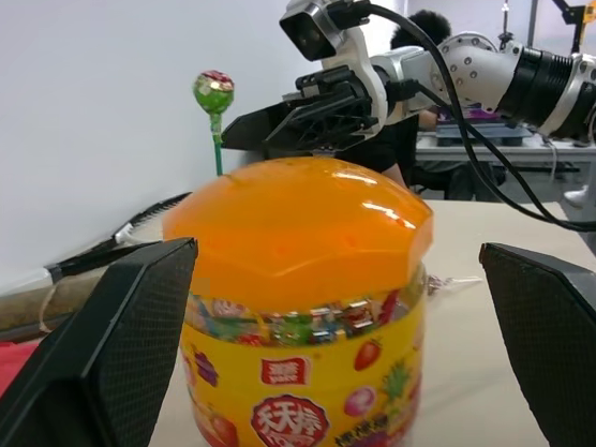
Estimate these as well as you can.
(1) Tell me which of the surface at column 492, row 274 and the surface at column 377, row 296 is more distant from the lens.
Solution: surface at column 377, row 296
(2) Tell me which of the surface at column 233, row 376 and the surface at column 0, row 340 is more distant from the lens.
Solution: surface at column 0, row 340
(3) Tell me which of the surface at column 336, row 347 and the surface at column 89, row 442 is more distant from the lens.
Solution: surface at column 336, row 347
